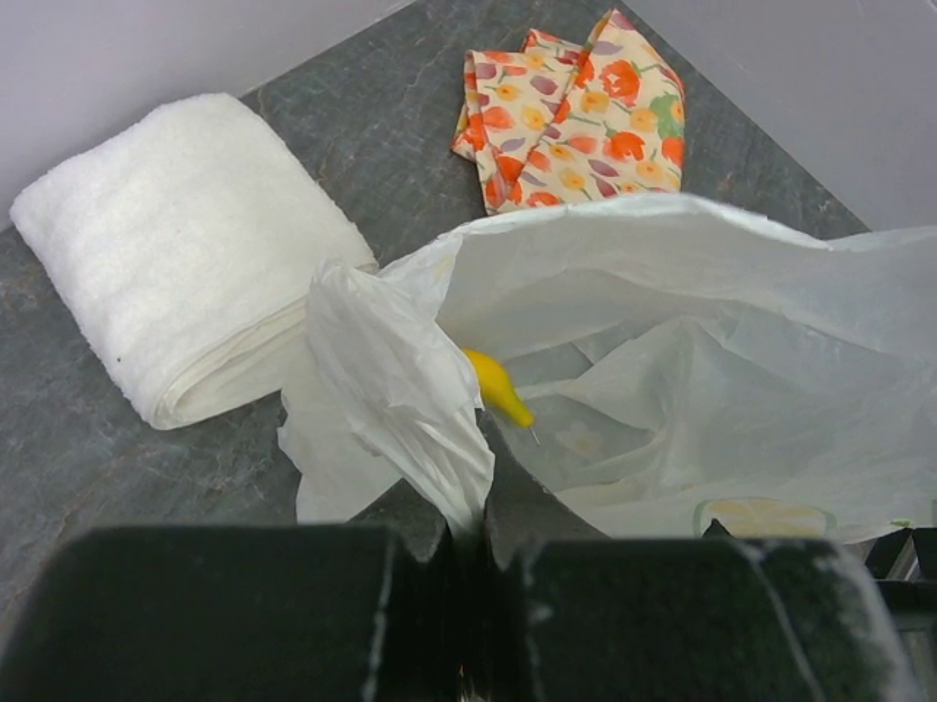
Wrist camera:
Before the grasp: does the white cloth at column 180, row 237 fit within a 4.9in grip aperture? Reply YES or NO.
NO

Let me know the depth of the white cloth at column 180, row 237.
16.7in

